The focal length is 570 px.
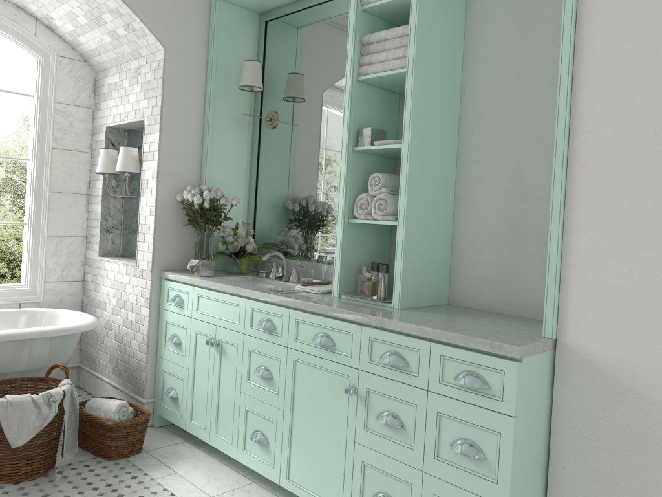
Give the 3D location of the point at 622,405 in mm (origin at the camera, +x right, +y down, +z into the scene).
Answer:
(1120, 694, 2197)

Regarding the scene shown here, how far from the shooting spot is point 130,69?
14.8ft

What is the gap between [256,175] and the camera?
15.0 feet

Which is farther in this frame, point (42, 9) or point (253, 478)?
point (42, 9)

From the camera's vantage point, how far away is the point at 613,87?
2266 millimetres

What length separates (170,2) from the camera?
415 cm

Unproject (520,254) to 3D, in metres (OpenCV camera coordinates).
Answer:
(0.98, 0.15, 2.97)

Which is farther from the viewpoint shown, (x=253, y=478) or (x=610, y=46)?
(x=253, y=478)

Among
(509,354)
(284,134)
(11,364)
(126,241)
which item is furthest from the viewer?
(126,241)

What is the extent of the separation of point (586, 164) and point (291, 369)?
1.80 metres

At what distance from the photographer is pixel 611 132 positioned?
227 centimetres

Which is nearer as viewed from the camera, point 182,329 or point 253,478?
point 253,478

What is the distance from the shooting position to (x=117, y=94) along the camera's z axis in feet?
15.3

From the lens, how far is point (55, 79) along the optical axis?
4750 mm

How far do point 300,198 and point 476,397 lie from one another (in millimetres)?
2245

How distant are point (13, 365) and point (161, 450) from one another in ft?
3.61

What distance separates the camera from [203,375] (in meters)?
3.74

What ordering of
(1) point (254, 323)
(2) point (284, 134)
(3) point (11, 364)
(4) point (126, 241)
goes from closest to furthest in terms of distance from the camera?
(1) point (254, 323) < (3) point (11, 364) < (2) point (284, 134) < (4) point (126, 241)

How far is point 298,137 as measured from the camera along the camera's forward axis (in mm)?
4254

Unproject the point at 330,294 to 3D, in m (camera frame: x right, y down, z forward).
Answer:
(-0.01, 0.42, 3.39)

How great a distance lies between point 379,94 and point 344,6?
910 millimetres

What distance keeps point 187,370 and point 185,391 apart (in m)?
0.15

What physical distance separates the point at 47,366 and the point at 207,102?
7.15 feet
